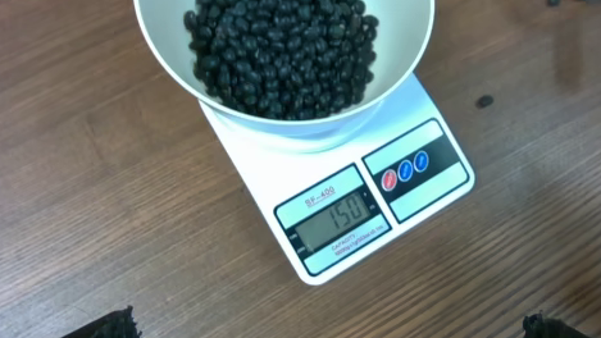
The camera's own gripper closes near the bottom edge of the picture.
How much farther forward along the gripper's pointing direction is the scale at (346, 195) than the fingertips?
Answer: about 7.6 inches
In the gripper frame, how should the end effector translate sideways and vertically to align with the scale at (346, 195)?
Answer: 0.2 inches to the right / 2.4 inches down
